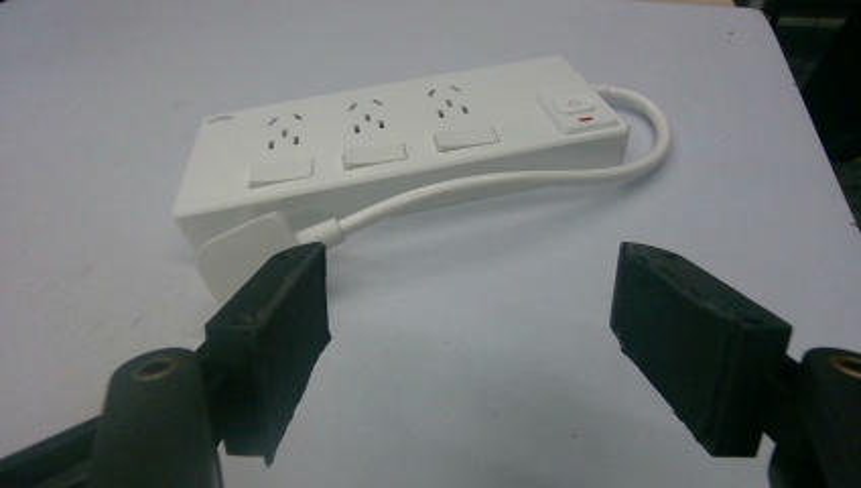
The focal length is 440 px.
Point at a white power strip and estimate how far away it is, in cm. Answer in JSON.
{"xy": [305, 159], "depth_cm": 21.3}
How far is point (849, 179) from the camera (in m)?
1.089
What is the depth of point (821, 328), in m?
0.157
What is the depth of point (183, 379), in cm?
6.1
